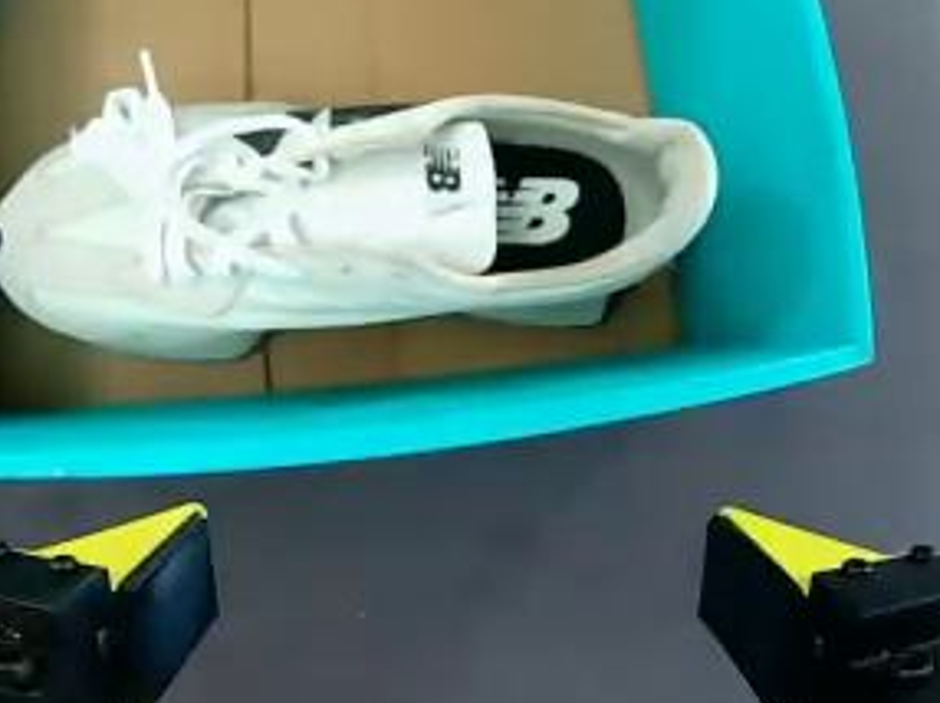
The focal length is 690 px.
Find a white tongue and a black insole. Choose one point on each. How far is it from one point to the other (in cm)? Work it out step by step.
White tongue: at (422, 202), depth ~ 22.5 cm
Black insole: at (560, 202), depth ~ 27.4 cm
Offset across the image ~ 5.2 cm
Depth offset = 27.4 - 22.5 = 4.9 cm
Total distance = sqrt(offset across the image**2 + depth offset**2) = sqrt(5.2**2 + 4.9**2) = 7.1 cm
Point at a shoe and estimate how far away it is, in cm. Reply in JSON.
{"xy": [188, 231], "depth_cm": 22.2}
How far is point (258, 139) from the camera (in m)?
0.23
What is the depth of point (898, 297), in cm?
39.4
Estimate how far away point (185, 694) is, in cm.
28.7
